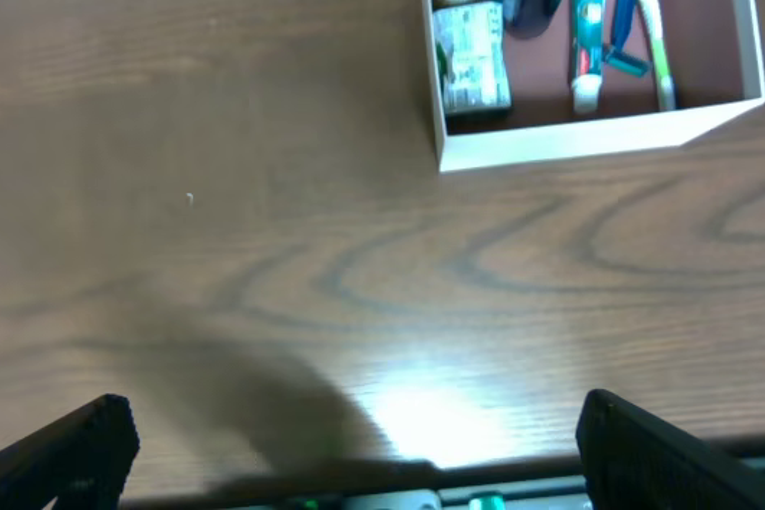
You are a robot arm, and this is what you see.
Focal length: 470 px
- the container at 602,131 distance (gripper tips): 29 centimeters
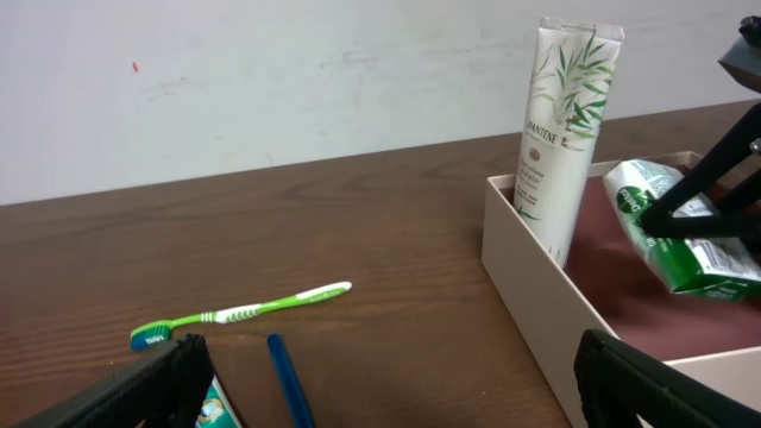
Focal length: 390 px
- the green-and-white packet at 672,252 distance (gripper tips): 19 centimeters
